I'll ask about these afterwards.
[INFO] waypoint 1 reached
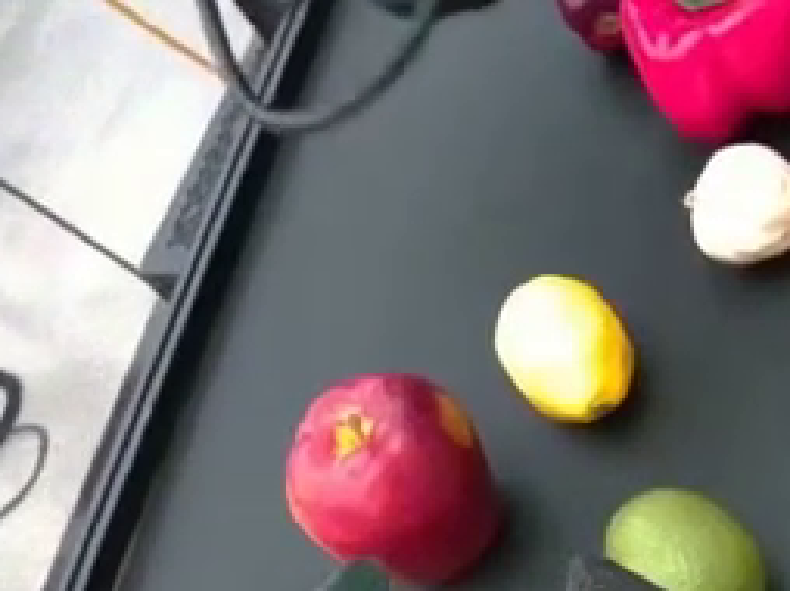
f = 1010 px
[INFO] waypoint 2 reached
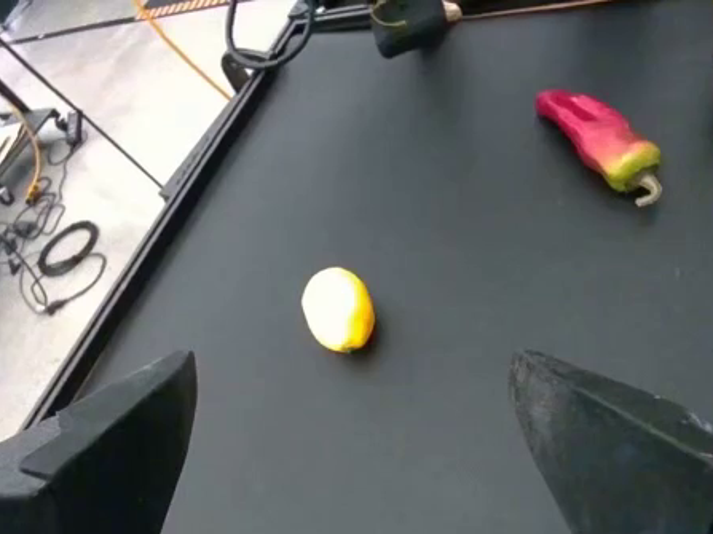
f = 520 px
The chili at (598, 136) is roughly 41 mm across.
